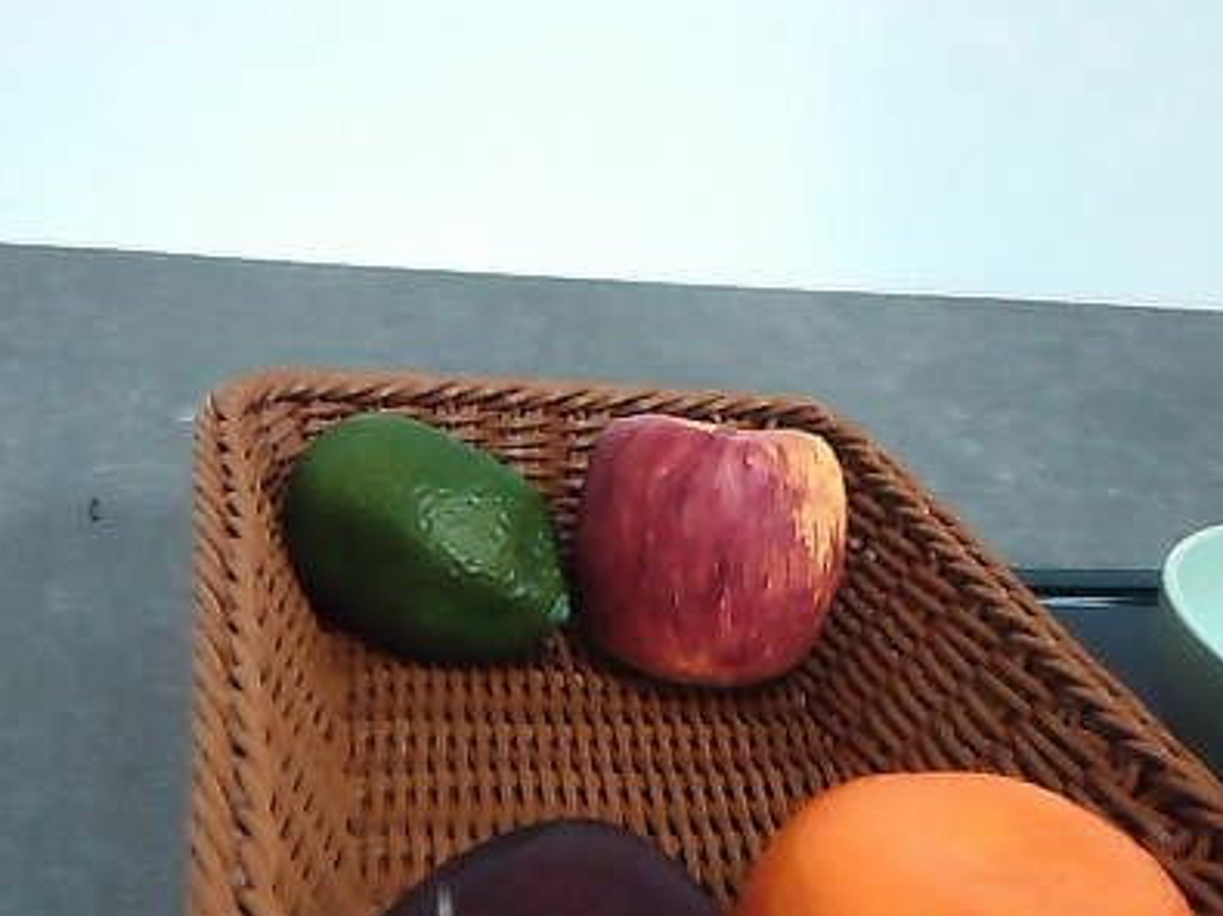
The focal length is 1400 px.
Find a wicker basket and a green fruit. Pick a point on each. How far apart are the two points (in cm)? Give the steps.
Wicker basket: pixel (354, 762), depth ≈ 33.6 cm
Green fruit: pixel (422, 543), depth ≈ 34.9 cm
Difference in the image plane ≈ 5.6 cm
Depth difference = 34.9 - 33.6 = 1.3 cm
Straight-line distance = √(difference in the image plane² + depth difference²) = √(5.6² + 1.3²) = 5.7 cm
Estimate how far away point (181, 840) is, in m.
0.321
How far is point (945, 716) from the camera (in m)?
0.336
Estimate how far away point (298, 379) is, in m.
0.404
